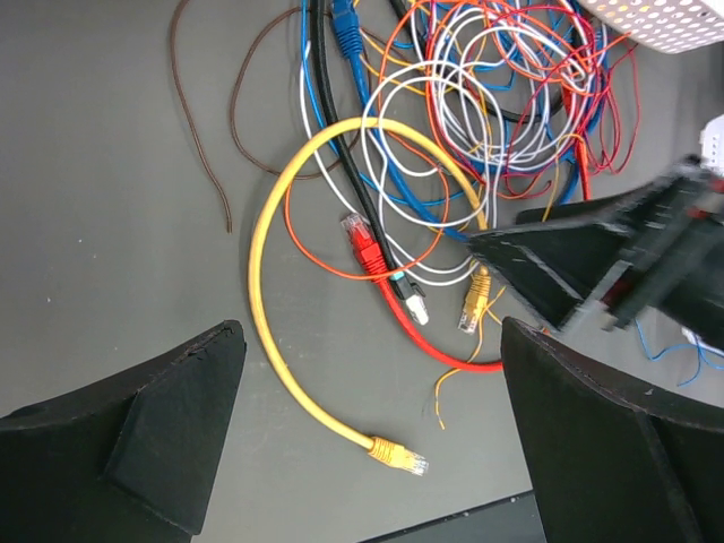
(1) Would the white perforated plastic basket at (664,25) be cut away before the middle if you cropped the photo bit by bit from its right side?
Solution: Yes
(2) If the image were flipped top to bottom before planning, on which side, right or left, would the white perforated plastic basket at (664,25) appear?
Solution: Right
